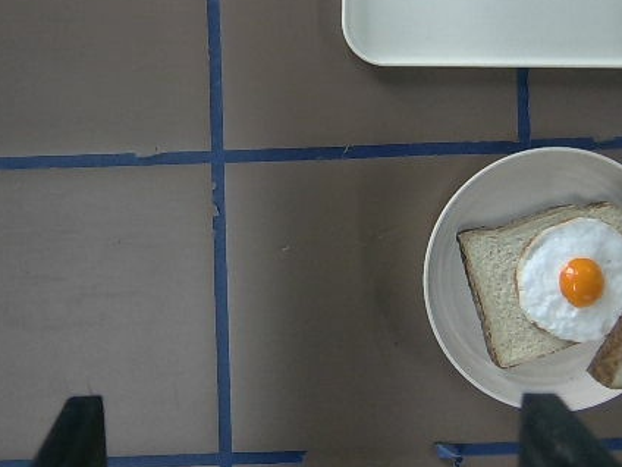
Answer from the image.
Prompt: How far past the fingertips, in the pointing direction, is the bread at <492, 250>, in m? Leave out the unit.
Response: 0.350

Prompt: Specify the displacement of the fingertips to the plate at <537, 179>, resolved along the gripper's left-right, up-down and forward-back axes. In m, please. Leave out the unit. Count left and down and forward as positive.
Response: (-0.203, -0.008, 0.367)

Prompt: how much to nudge the hand left or right for the bread at <492, 250>
In m, please. Leave out the unit. Positive means left.
Response: -0.164

